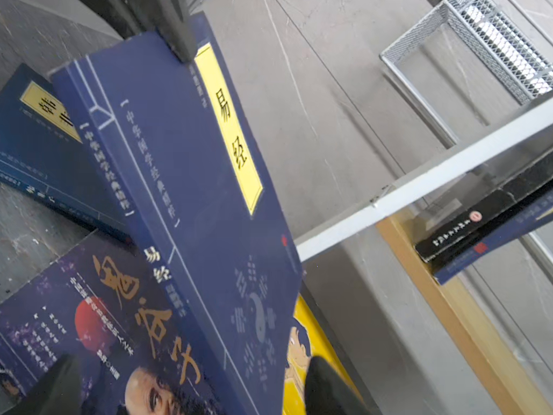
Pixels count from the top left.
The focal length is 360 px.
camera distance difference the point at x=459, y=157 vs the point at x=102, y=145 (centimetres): 16.3
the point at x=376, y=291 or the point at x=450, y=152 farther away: point at x=376, y=291
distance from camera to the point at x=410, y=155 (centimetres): 61.1
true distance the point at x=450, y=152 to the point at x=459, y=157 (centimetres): 2.3
